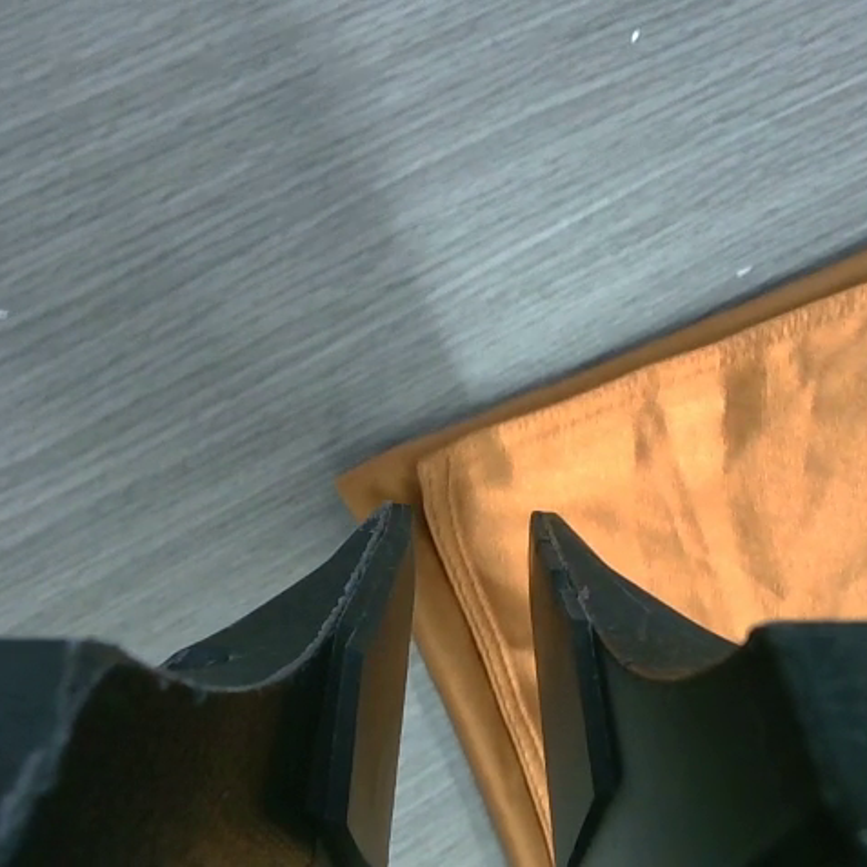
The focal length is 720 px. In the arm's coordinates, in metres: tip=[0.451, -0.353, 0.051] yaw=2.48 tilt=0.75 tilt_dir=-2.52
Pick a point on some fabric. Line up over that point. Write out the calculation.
Fabric: at (837, 448)
Going straight down, the gripper lands at: (444, 494)
Gap right in the image ≈ 0.113 m
Gap up in the image ≈ 0.007 m
Image right, in the arm's axes = (cos(yaw), sin(yaw)) = (cos(2.48), sin(2.48)) = (-0.789, 0.614)
Image up, in the arm's axes = (-sin(yaw), cos(yaw)) = (-0.614, -0.789)
Move = gap right × image right + gap up × image up = 0.113 × (-0.789, 0.614) + 0.007 × (-0.614, -0.789) = (-0.093, 0.064) m
Target = tip + move = (0.451, -0.353) + (-0.093, 0.064) = (0.358, -0.289) m
Distance to move = √((-0.093)² + 0.064²) = 0.113 m
Already lined up (within 0.02 m)? 0.113 ≥ 0.02, so no
